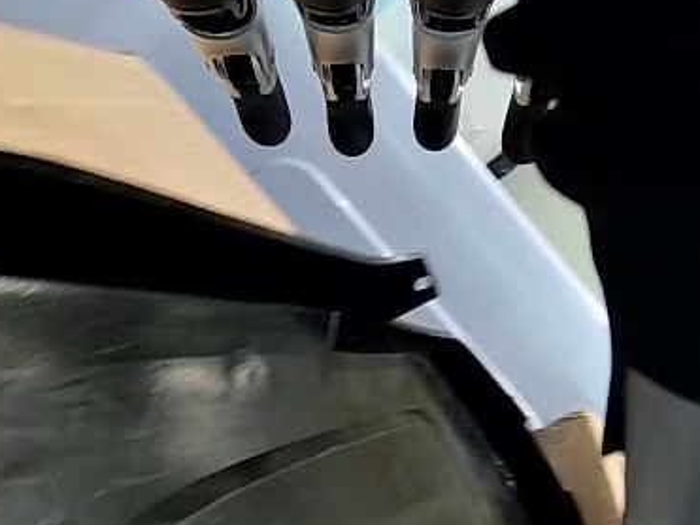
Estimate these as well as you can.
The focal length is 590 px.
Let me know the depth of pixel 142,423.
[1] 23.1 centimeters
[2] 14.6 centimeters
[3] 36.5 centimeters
2

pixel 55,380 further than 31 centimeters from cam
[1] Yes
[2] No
2

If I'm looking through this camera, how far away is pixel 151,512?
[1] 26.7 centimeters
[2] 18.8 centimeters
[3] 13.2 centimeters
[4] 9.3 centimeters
3

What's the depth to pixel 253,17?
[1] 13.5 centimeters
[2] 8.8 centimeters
1

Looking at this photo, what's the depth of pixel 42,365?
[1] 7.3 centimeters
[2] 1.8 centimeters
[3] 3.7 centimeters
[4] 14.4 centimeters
4

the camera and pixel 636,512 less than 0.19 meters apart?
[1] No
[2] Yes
2

